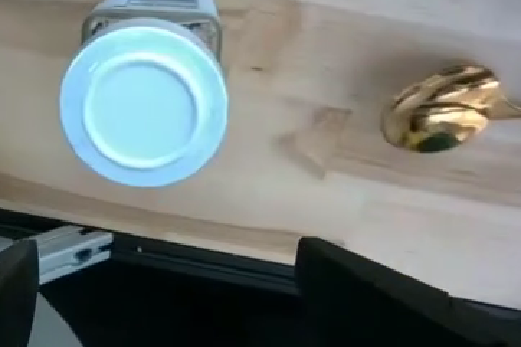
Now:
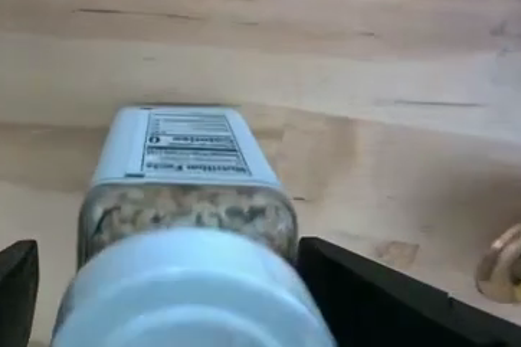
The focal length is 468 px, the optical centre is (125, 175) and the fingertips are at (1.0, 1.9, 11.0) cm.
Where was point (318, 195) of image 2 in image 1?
[271, 65]
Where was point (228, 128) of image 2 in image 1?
out of view
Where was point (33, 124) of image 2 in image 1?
[50, 0]
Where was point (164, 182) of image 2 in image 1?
[139, 9]
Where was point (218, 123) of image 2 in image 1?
out of view
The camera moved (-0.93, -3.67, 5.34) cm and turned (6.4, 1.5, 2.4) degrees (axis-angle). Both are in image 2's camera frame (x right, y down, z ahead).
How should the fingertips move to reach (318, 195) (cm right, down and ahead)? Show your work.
Same point in image 1: (271, 65)
Lens distortion: small
Corrected for the turn = (271, 65) rotated by (-6.4, -1.5, -2.4) degrees = (251, 114)
Shift in y = 114 - 195 = -81 px
Pixels from centre = 114 - 175 = -61 px
Depth = (focal length * move down - pixels from centre * move ahead) / shift = (468 * (-3.67) - (-61) * 5.34) / (-81) = (-1717.56 - (-325.74)) / (-81) = -1391.82 / (-81) = 17.2 cm
Right of the camera = (x - centre x) * depth / focal length = (318 - 125) * 17.2 / 468 = 7.1 cm
Down from the camera = (y - centre y) * depth / focal length = (195 - 175) * 17.2 / 468 = 0.7 cm
From the fingertips = (right, down, depth) - fingertips = (7.1, 0.7, 17.2) - (1.0, 1.9, 11.0) = (6.1, -1.2, 6.2) cm
Between the fingers? no
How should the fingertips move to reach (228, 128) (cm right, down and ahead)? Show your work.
Same point in image 1: out of view, so can't triangulate
Depth: about 12.9 cm
Right of the camera = (x - centre x) * depth / focal length = (228 - 125) * 12.9 / 468 = 2.8 cm
Down from the camera = (y - centre y) * depth / focal length = (128 - 175) * 12.9 / 468 = -1.3 cm
From the fingertips = (right, down, depth) - fingertips = (2.8, -1.3, 12.9) - (1.0, 1.9, 11.0) = (1.8, -3.2, 1.9) cm
Between the fingers? no
